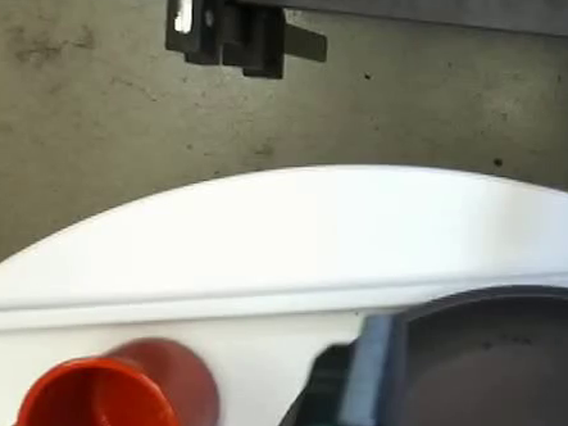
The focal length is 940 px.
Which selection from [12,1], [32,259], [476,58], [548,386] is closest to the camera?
[548,386]

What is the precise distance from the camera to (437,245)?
55.2 cm

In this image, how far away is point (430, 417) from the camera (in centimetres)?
55.6

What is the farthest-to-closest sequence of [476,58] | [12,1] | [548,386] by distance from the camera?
[12,1], [476,58], [548,386]

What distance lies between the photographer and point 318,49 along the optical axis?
641 mm

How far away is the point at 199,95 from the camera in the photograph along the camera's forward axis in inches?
53.54

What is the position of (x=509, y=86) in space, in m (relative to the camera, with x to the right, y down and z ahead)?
(0.300, -0.171, 1.235)

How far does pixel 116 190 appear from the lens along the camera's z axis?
1.412m

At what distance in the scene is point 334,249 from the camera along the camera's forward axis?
57.2cm

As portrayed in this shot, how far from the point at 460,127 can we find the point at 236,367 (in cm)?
75.0

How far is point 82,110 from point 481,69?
56.3cm

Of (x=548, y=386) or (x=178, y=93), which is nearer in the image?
(x=548, y=386)

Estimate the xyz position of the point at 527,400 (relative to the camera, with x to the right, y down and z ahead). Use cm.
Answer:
(14.2, 11.1, 53.7)

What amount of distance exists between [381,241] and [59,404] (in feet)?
0.669

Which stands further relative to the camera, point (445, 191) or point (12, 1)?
point (12, 1)

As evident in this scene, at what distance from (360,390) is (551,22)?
364 mm

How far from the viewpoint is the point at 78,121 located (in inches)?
55.71

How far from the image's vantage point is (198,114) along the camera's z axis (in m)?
1.364

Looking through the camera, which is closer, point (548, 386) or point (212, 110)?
point (548, 386)

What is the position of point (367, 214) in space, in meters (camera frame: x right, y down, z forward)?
(0.050, 0.001, 0.565)

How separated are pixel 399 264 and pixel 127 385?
181mm

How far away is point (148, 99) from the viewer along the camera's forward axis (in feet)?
4.535

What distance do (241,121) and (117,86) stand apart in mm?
182
